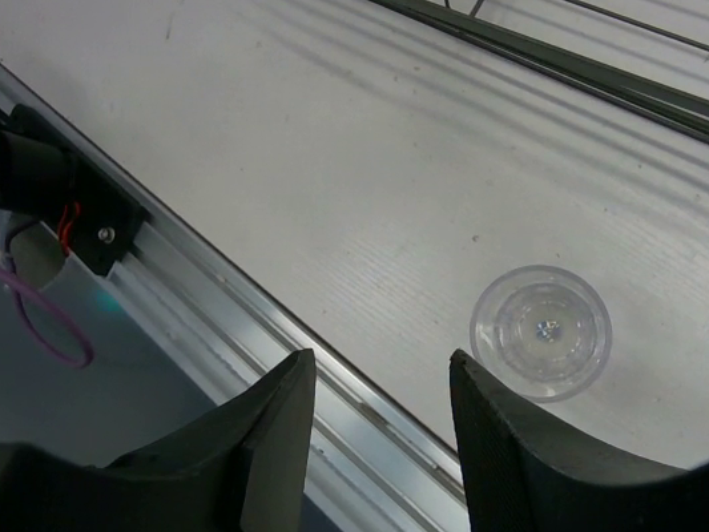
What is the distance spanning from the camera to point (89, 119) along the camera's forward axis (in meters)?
0.494

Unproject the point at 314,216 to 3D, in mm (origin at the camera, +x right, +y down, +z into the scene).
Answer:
(-28, -35, 378)

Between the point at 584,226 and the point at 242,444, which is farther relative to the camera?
the point at 584,226

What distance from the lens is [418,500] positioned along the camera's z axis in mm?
321

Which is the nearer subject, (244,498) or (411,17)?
(244,498)

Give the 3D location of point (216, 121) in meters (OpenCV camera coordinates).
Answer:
(-0.110, -0.115, 0.428)

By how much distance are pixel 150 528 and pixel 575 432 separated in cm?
7.0

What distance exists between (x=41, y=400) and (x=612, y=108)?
51.6 cm

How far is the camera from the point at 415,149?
34.9 centimetres

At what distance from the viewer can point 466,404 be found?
12.5 centimetres

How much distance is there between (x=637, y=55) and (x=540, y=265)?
0.432ft

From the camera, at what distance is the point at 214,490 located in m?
0.065

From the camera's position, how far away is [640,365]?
276 mm

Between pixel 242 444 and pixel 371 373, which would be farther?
pixel 371 373

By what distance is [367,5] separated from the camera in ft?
1.237

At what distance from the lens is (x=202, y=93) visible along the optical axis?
437 mm

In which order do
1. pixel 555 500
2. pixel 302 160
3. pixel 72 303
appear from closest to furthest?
pixel 555 500 → pixel 302 160 → pixel 72 303

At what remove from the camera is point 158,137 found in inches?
17.89

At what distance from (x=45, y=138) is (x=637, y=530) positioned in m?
0.557

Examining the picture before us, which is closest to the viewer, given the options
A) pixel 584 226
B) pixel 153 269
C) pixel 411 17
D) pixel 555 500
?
pixel 555 500

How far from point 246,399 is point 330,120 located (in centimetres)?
30.3

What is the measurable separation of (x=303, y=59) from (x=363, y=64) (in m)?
0.051

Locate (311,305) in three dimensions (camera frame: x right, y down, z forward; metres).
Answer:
(-0.030, 0.028, 0.371)
